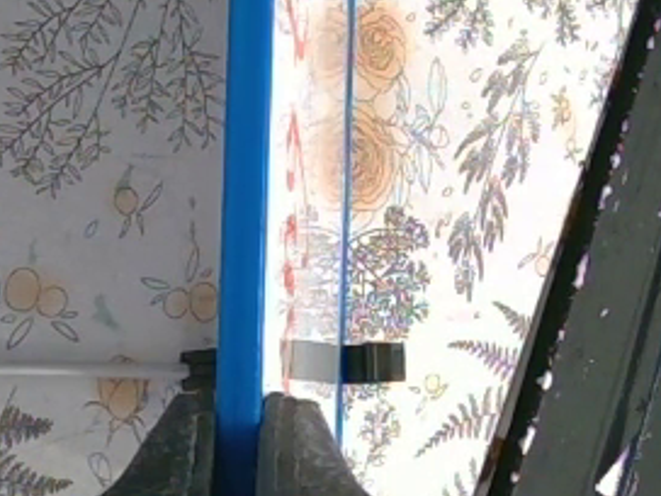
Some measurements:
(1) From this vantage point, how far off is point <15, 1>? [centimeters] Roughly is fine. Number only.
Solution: 30
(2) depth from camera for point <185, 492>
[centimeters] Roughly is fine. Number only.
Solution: 10
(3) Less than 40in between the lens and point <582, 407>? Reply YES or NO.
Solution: YES
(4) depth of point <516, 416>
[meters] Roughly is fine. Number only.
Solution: 0.42
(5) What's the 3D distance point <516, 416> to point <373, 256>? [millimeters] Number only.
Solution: 96
